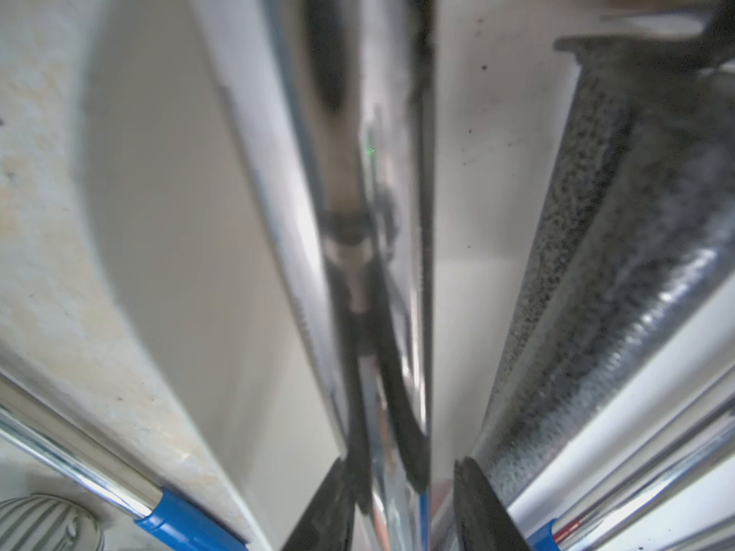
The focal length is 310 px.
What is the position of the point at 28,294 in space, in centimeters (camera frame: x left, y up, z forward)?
(16.7, -0.9, 16.8)

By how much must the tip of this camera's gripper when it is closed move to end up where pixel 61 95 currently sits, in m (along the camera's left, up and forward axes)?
(0.111, 0.110, 0.023)

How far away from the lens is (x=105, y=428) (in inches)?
8.88

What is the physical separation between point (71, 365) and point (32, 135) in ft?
0.421

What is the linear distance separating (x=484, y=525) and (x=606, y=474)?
17.2cm

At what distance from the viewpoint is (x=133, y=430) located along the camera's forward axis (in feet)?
0.733

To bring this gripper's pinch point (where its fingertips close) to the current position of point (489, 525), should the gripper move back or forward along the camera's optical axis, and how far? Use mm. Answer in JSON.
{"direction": "back", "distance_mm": 32}

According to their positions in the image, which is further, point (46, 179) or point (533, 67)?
point (46, 179)

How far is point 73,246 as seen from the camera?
0.149 meters

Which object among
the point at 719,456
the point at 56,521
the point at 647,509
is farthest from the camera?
the point at 56,521

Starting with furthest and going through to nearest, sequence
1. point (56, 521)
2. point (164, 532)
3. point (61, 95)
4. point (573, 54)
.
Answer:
point (56, 521)
point (164, 532)
point (61, 95)
point (573, 54)

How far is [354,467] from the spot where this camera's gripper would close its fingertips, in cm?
1.5

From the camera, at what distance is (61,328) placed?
7.03 inches

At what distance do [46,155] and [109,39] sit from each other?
5.3 cm

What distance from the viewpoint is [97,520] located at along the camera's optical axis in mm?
310

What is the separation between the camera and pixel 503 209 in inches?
4.12

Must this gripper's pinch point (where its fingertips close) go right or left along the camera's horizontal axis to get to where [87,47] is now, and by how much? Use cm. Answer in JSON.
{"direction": "left", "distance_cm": 9.5}

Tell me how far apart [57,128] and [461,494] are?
176mm

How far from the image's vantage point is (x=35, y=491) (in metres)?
0.291

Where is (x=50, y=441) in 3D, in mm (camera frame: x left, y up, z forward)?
(193, -95, 203)

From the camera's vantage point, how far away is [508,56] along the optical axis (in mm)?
85

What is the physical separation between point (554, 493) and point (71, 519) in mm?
388

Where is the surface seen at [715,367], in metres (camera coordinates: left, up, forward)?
(-0.156, -0.039, 0.124)

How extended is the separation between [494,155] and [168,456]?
0.282 meters

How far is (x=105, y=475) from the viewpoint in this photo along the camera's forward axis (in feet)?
0.731

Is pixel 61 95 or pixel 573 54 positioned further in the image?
pixel 61 95

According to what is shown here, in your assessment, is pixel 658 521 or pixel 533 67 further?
pixel 658 521
